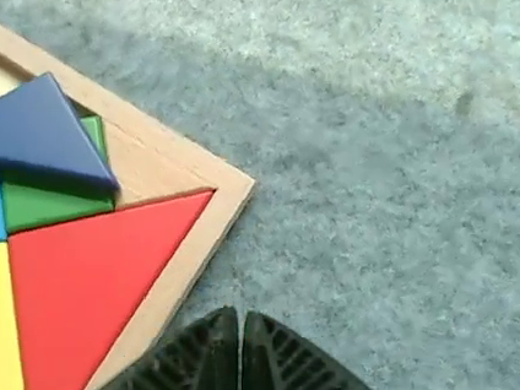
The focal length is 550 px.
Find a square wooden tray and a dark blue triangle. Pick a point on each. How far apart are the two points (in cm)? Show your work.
Square wooden tray: at (157, 164), depth ≈ 18.8 cm
Dark blue triangle: at (30, 130), depth ≈ 18.0 cm
Gap in the image plane ≈ 4.1 cm
Depth gap = 18.8 − 18.0 = 0.8 cm
Total distance = √(gap in the image plane² + depth gap²) = √(4.1² + 0.8²) = 4.2 cm
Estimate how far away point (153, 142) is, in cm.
19.1
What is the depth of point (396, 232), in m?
0.20
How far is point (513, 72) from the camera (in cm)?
21.6
